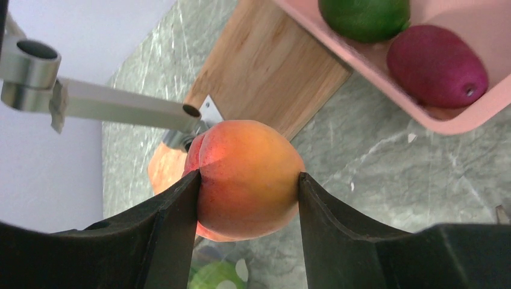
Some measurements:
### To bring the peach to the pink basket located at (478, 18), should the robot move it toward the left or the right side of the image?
Right.

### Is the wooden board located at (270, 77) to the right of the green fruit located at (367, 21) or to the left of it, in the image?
Left.

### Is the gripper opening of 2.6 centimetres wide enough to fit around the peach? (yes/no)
No.

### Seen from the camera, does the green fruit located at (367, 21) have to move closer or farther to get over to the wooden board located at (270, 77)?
Farther.

